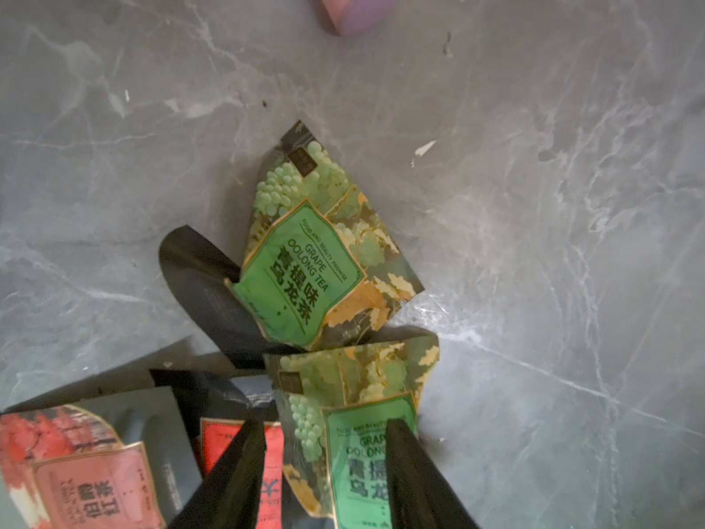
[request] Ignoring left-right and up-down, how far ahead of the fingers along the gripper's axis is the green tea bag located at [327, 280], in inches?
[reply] Close to 1.2 in.
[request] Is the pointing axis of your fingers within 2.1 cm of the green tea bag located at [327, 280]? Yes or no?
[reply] No.
